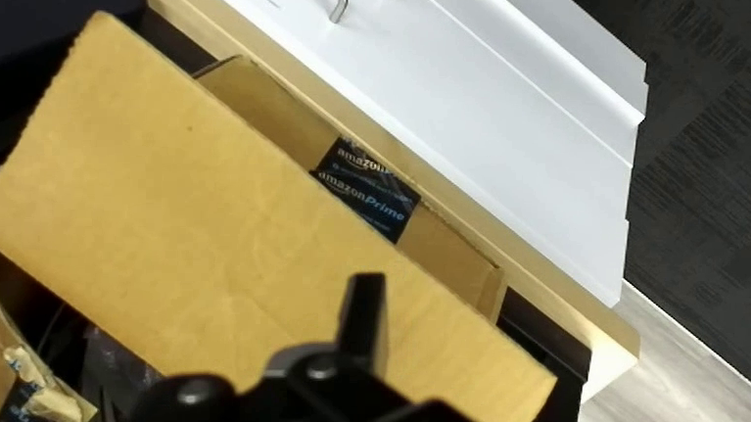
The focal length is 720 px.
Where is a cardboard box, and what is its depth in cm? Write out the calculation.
Pixel: (358, 180)
Edge pixels: (220, 64), (503, 300)
Size in the image = √((503 − 220)² + (300 − 64)²) = 368 px
True size ≈ 23.4 cm
Depth = focal length × true size ÷ size in the image = 720 × 23.4 ÷ 368 = 45.8 cm
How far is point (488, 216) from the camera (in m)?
0.564
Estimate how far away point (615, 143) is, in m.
0.852
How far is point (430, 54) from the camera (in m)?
0.707
